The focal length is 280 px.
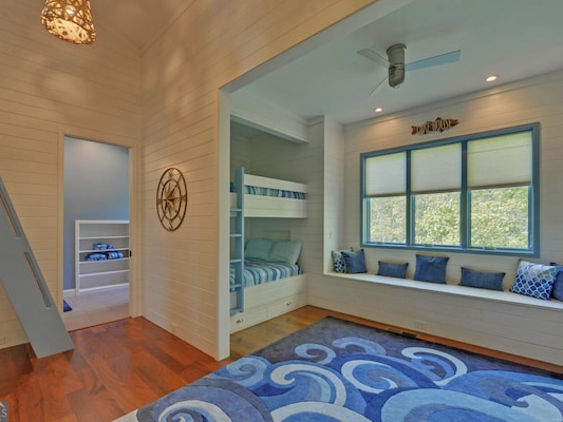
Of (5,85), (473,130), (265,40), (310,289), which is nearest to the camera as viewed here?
(265,40)

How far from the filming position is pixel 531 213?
11.2 ft

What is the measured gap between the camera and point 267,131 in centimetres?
438

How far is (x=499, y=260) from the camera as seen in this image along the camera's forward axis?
357 centimetres

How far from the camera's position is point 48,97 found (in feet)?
11.2

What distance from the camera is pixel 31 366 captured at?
2700 millimetres

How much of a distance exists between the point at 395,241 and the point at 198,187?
3210 mm

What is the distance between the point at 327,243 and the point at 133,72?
13.0 ft

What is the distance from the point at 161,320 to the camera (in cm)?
371

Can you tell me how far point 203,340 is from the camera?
3018 mm

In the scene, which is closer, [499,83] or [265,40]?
[265,40]

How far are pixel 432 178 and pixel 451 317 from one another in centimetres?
198

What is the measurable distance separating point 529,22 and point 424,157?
79.9 inches

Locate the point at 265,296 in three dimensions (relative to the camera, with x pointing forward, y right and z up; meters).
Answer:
(3.96, -0.22, -1.22)

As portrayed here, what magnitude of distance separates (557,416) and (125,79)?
5.84 meters

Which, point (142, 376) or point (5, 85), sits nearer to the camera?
point (142, 376)

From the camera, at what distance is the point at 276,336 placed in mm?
3438

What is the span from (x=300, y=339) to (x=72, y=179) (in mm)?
5137

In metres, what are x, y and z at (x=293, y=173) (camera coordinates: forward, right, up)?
(5.09, 0.21, 0.68)

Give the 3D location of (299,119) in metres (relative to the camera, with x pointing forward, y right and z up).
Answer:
(4.74, 0.31, 1.55)

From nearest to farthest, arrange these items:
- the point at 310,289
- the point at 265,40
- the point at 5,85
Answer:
the point at 265,40 → the point at 5,85 → the point at 310,289

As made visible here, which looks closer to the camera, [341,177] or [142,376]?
[142,376]

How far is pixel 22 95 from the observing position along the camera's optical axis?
3.23 metres
